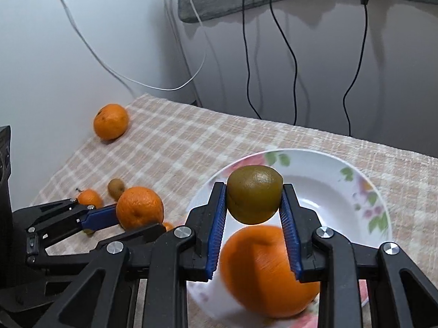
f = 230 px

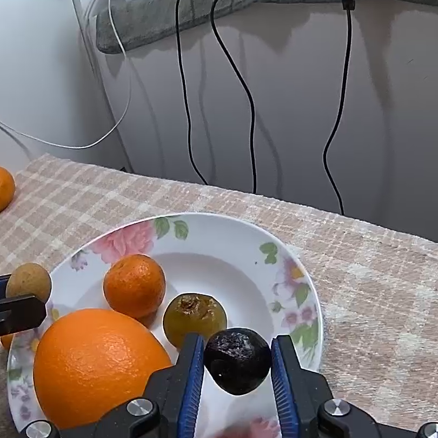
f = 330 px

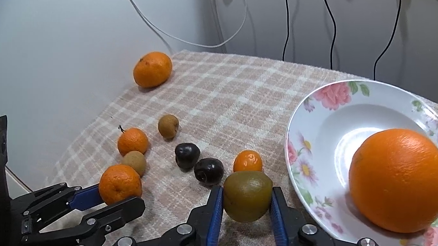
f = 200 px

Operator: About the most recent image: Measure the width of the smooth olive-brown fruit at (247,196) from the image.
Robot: About 2.8 cm.
